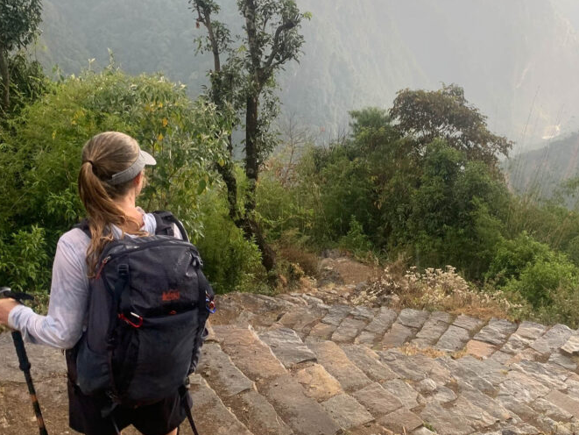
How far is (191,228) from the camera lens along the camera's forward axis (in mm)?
5883

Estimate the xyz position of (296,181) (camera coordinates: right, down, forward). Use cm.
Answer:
(23, -103, 1507)

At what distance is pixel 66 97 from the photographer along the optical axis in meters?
6.04

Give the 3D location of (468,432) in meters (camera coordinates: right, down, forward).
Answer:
(1.36, 1.64, 3.82)

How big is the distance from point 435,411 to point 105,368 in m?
3.09

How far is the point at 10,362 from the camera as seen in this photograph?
3778 mm

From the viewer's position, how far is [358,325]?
22.7 ft

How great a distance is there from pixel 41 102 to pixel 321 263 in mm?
6038

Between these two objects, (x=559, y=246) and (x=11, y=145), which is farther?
(x=559, y=246)

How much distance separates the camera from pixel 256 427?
3.40 m

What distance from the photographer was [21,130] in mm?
6056

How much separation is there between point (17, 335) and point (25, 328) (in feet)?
0.56

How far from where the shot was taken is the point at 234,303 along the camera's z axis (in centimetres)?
687

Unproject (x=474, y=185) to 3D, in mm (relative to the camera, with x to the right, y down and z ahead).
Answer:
(4223, -734, 11598)

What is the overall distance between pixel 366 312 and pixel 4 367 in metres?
4.81

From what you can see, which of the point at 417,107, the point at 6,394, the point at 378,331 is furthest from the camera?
the point at 417,107

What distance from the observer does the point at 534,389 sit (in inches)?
193

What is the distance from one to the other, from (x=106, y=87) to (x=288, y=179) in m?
9.57

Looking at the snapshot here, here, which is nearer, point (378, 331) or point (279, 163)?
point (378, 331)

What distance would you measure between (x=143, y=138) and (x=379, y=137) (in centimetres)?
992

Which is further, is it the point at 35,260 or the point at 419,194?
the point at 419,194

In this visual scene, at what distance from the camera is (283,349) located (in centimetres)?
487

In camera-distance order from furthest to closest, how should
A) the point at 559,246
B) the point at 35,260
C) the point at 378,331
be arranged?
the point at 559,246, the point at 378,331, the point at 35,260
